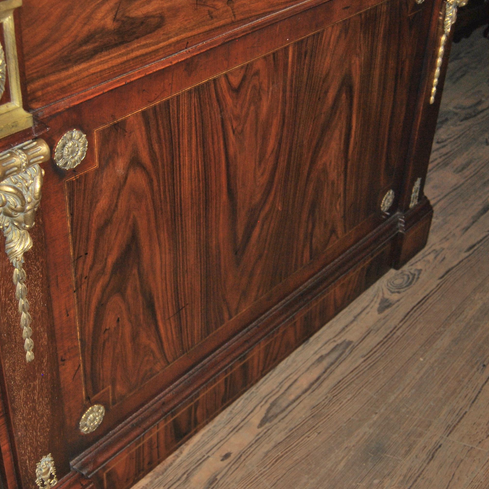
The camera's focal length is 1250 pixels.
Prompt: Is the brass drop pendant ornament at pixel [17, 215] or the mahogany side panel at pixel [235, 190] the nearer one? Tell me briefly.
Response: Closer: the brass drop pendant ornament

Prompt: How far apart are the chamfered corner column at pixel [438, 61] and the brass drop pendant ornament at pixel [17, 215] in real space, point to point? Tell me briefly.
Response: I get 1.01m.

Prompt: Please tell me the depth of the chamfered corner column at pixel [438, 61] as seen from the camera. Tell me briefly.
Response: Its depth is about 2.22m.

